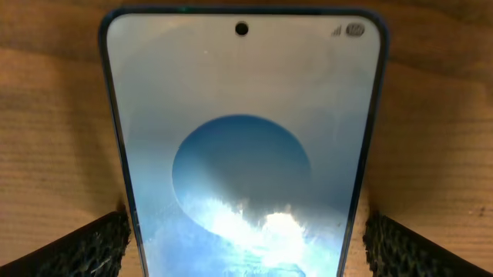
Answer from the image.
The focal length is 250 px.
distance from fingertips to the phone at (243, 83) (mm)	55
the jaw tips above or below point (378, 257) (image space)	above
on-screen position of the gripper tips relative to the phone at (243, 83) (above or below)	below
